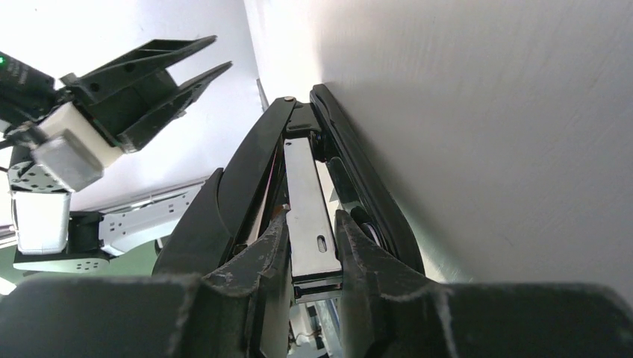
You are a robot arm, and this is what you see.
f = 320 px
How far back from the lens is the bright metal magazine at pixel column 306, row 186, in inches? 6 in
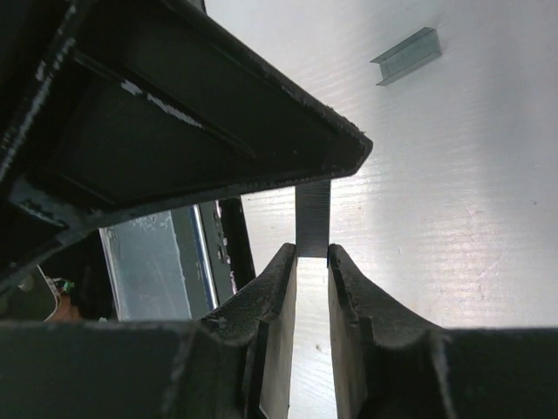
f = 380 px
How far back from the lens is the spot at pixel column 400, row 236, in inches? 8 in
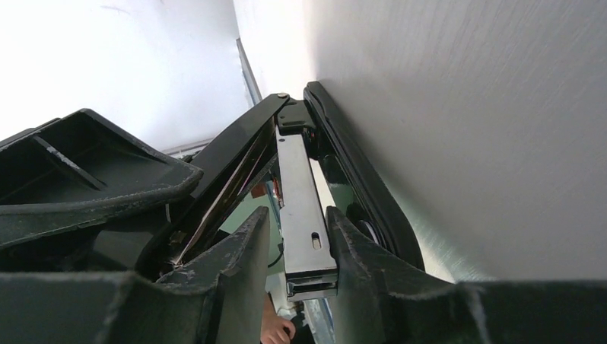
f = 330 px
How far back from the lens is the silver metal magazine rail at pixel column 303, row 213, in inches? 5 in
